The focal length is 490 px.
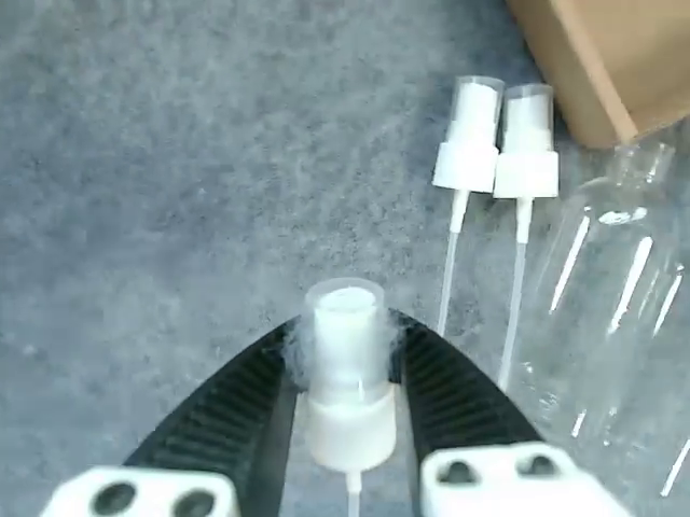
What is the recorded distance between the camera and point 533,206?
0.198m

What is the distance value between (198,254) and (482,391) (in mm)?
155

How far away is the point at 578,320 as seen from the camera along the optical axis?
0.678 ft

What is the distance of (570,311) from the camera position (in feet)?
0.676

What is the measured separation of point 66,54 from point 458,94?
0.161m

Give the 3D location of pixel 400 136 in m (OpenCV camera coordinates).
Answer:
(0.023, -0.049, 0.197)

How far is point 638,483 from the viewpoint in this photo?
21.9 cm

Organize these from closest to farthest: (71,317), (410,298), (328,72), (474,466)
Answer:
(474,466), (328,72), (410,298), (71,317)

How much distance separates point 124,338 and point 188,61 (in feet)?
0.428

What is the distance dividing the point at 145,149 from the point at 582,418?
0.735 feet

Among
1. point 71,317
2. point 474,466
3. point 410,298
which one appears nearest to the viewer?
point 474,466

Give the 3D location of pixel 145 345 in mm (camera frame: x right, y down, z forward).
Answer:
(-95, 42, 234)

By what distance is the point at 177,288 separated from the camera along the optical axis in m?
0.224

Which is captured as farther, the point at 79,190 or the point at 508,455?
the point at 79,190

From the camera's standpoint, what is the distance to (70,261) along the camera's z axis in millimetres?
227

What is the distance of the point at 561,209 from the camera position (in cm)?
19.7

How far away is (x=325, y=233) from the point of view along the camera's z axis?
0.210 meters

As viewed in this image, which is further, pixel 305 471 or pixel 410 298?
pixel 305 471

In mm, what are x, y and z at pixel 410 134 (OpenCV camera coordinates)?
(26, -50, 196)

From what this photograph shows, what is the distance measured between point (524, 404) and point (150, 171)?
19.4 centimetres

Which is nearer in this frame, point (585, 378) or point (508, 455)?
point (508, 455)

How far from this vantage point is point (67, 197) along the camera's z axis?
0.718 ft

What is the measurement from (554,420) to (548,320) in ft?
0.156
